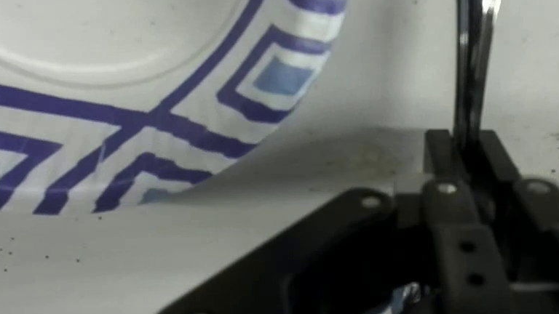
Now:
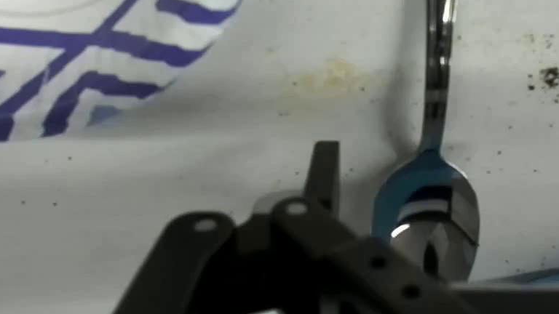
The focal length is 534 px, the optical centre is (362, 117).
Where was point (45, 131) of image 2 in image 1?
[96, 208]
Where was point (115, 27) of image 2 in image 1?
[173, 110]
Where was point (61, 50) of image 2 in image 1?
[117, 127]
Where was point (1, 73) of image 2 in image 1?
[59, 147]
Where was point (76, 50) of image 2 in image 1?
[132, 129]
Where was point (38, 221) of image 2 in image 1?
[58, 275]
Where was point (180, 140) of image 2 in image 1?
[210, 208]
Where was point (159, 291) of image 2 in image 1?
on the gripper
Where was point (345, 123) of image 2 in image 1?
hidden
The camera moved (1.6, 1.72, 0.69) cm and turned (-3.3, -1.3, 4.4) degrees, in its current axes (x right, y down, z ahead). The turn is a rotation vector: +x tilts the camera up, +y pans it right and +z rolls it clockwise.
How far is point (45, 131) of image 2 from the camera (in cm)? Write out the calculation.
Same point in image 1: (96, 208)
Lens distortion: small
Without the rotation = (96, 208) rotated by (3.3, 1.3, -4.4) degrees = (120, 195)
Disparity in x = 120 − 45 = 75 px
Pixels from centre = 120 − 362 = -242 px
Depth = (focal length × move right − pixels from centre × move ahead) / disparity = (534 × 1.6 − (-242) × 0.69) / 75 = (854.4 − (-166.98)) / 75 = 1021.38 / 75 = 13.6 cm
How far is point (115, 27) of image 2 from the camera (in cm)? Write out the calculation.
Same point in image 1: (173, 110)
Lens distortion: small
Without the rotation = (173, 110) rotated by (3.3, 1.3, -4.4) degrees = (185, 93)
Disparity in x = 185 − 115 = 70 px
Pixels from centre = 185 − 362 = -177 px
Depth = (focal length × move right − pixels from centre × move ahead) / disparity = (534 × 1.6 − (-177) × 0.69) / 70 = (854.4 − (-122.13)) / 70 = 976.53 / 70 = 14.0 cm
